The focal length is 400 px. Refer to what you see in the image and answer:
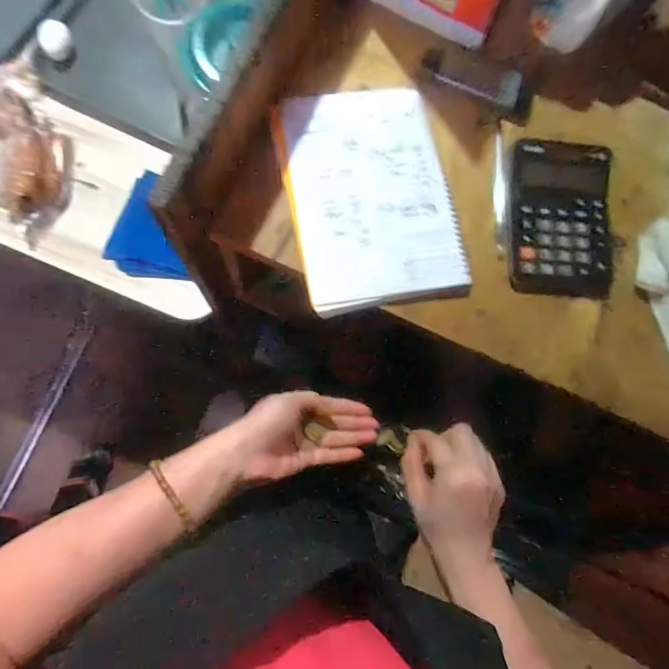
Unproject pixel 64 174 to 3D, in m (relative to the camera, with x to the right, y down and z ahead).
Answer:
(-0.423, -0.251, 0.615)

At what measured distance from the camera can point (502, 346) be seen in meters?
0.382

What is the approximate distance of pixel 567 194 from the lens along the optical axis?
0.396 meters

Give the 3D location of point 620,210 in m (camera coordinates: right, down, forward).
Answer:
(0.309, -0.135, 0.441)

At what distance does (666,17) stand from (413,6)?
245 millimetres

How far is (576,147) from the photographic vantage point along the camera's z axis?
1.299 ft

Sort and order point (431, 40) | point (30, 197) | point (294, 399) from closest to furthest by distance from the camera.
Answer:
point (294, 399)
point (431, 40)
point (30, 197)

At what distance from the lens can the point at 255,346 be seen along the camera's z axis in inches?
23.14

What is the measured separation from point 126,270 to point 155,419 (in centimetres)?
54.4

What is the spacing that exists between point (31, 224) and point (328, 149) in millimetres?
494

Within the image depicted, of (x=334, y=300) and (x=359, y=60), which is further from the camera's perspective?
(x=359, y=60)

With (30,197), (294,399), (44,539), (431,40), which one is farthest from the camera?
(30,197)

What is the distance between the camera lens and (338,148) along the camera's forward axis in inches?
14.83

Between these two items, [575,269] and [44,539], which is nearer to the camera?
[44,539]

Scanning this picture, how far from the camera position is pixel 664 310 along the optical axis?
0.424 m

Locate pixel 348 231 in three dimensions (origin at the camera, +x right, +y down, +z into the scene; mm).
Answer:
(13, -95, 371)

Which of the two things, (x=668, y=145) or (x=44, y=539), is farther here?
(x=668, y=145)

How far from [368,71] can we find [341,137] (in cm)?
10.0

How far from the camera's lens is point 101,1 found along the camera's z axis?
2.347ft

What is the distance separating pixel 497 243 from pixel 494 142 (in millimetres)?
107

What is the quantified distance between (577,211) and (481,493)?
0.929 feet

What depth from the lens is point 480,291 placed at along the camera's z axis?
39.1 centimetres

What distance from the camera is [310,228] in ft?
1.203
